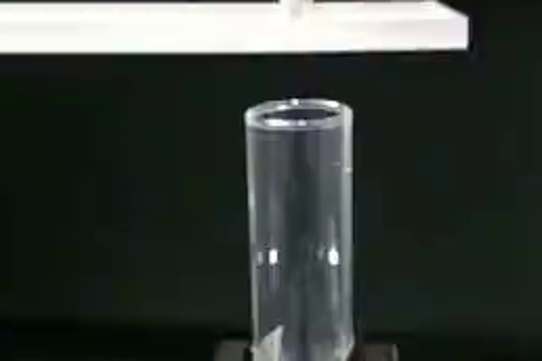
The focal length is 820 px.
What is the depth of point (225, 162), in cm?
143.7
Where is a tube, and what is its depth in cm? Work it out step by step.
Position in the image: (299, 139)
Edge pixels: (253, 355), (349, 355)
Size in the image = 349 − 253 = 96 px
Real size ≈ 1.7 cm
Distance from the camera = focal length × real size ÷ size in the image = 820 × 1.7 ÷ 96 = 14.5 cm
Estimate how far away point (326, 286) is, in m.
0.139
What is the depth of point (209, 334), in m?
1.486
